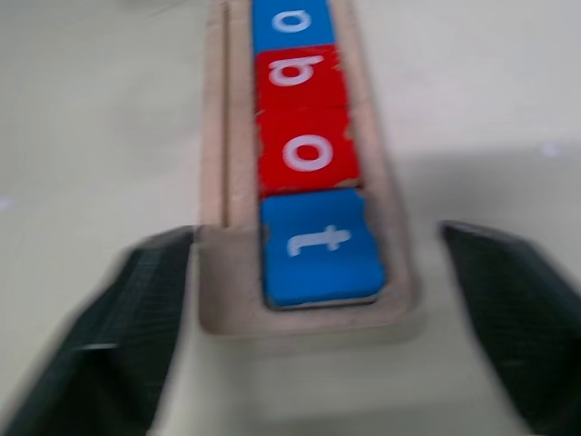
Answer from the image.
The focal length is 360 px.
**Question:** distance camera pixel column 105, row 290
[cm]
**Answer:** 6.6 cm.

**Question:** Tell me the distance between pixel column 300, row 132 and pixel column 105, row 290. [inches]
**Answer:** 2.9 in.

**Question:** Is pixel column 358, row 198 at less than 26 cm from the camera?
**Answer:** Yes.

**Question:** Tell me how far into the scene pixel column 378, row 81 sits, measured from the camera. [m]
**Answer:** 0.135 m.

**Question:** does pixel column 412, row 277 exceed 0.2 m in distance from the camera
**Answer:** No.

